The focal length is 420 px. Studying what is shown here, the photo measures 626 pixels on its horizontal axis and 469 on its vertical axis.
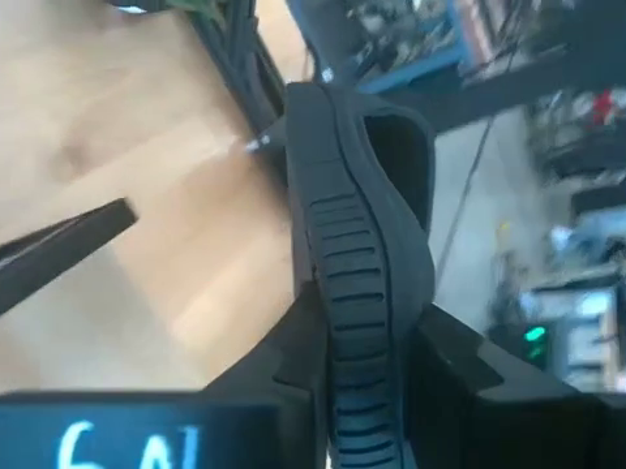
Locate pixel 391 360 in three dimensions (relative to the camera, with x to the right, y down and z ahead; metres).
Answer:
(0.015, 0.024, 0.081)

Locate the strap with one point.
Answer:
[397, 143]

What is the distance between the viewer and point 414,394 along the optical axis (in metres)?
0.074

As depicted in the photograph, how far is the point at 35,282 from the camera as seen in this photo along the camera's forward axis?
5.63 inches

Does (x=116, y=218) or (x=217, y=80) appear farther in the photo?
(x=217, y=80)

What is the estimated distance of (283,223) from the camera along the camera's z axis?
0.521 metres

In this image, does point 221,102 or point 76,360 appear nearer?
point 76,360

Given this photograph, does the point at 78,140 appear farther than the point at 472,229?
No

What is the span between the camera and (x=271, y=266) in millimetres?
494

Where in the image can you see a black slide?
[351,222]

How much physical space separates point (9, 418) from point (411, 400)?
0.060 m

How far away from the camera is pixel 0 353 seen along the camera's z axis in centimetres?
15.7

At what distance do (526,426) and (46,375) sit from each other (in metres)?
0.182

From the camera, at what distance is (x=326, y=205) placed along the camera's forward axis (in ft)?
0.325

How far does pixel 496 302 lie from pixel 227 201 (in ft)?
10.205

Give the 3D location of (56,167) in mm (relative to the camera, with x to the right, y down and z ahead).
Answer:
(-196, -51, 322)

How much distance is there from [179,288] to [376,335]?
33.8 cm

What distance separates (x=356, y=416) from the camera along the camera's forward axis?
8.3 centimetres

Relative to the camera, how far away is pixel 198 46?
452 mm
